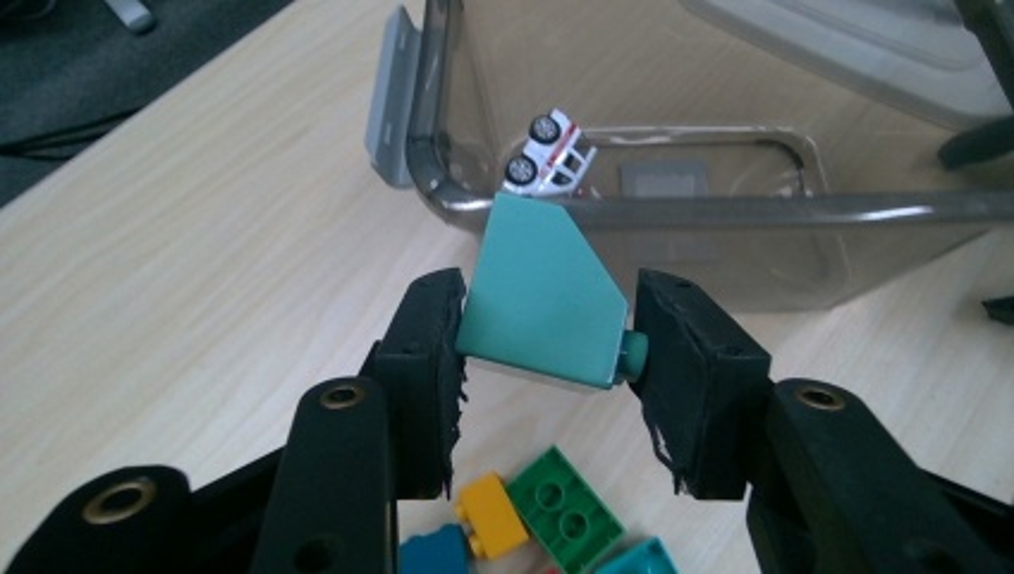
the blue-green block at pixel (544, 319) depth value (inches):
3.7
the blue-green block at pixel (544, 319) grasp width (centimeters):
2.9
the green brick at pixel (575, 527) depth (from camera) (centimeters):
22.8
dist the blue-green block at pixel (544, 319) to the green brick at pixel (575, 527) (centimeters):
16.8
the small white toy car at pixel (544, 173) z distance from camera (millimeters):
277
